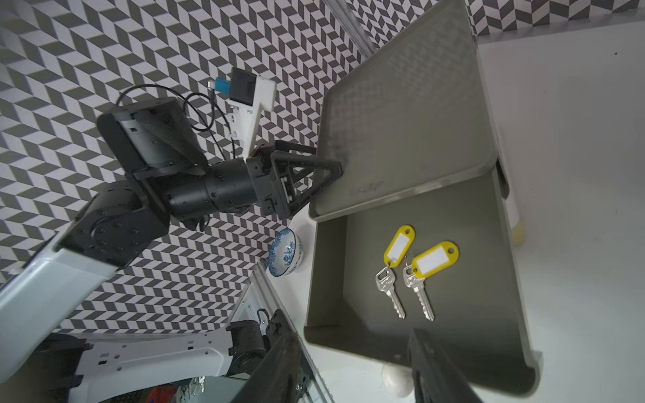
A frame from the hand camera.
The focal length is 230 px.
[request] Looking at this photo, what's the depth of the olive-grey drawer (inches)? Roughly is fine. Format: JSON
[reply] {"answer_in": 8}
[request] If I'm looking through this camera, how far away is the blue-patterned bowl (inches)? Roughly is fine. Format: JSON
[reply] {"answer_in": 24}
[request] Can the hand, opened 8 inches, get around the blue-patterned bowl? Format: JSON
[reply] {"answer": true}
